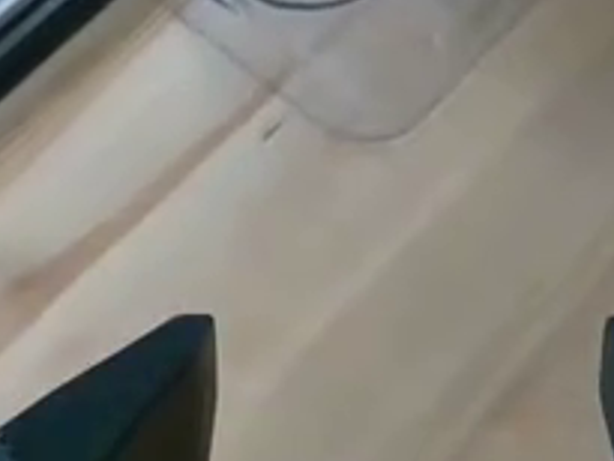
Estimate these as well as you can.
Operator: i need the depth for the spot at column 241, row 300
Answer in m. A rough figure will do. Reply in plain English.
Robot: 0.37 m.
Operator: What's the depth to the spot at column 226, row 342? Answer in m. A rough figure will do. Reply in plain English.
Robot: The camera is 0.36 m from the spot at column 226, row 342.
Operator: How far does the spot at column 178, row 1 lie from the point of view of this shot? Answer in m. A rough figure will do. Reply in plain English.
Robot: It's roughly 0.43 m from the lens.
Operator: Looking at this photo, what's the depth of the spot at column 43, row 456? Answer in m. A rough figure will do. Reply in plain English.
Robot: Around 0.07 m.
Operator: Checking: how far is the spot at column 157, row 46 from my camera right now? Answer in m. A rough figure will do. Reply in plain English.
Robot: About 0.43 m.
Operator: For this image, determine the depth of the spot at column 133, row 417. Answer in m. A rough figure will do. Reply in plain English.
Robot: The spot at column 133, row 417 sits about 0.08 m away.
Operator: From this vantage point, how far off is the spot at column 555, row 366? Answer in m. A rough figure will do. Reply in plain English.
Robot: Somewhere near 0.33 m.
